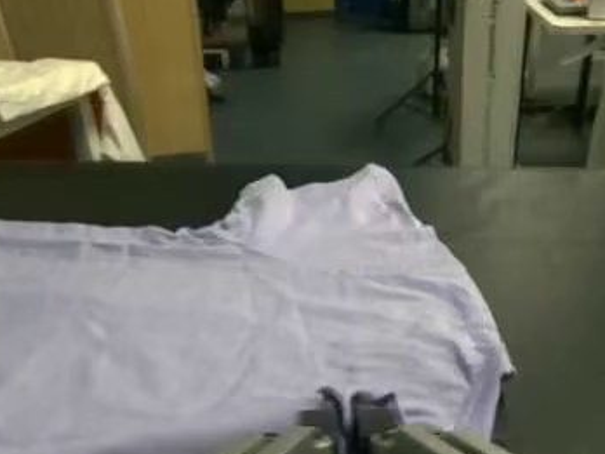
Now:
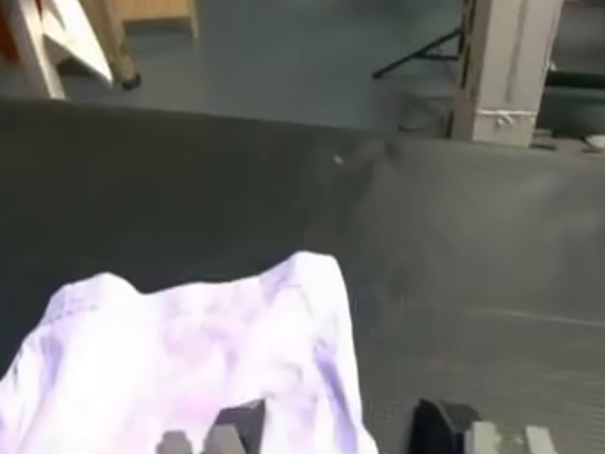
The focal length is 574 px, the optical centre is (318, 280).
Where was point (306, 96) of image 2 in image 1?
hidden
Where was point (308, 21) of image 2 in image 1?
[310, 151]
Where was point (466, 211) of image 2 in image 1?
[438, 199]
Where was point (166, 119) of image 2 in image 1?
[231, 167]
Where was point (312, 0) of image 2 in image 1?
[312, 135]
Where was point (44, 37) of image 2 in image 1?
[102, 155]
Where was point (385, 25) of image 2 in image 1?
[378, 150]
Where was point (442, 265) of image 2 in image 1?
[423, 223]
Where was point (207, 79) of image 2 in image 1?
hidden
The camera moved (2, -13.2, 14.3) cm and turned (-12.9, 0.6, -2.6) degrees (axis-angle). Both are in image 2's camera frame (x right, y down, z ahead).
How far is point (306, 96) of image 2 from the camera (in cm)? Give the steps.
Same point in image 1: hidden, so can't triangulate
Depth by eye ≈ 209.1 cm
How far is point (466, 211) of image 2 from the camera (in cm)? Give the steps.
Same point in image 1: (438, 199)
Lens distortion: small
Corrected for the turn = (438, 199) rotated by (12.9, -0.6, 2.6) degrees = (445, 67)
Shift in y = 67 − 211 = -144 px
Pixels from centre = 67 − 280 = -213 px
Depth = (focal length × move down − pixels from centre × move ahead) ÷ shift = (574 × (-13.2) − (-213) × 14.3) ÷ (-144) = (-7576.8 − (-3045.9)) ÷ (-144) = -4530.9 ÷ (-144) = 31.5 cm
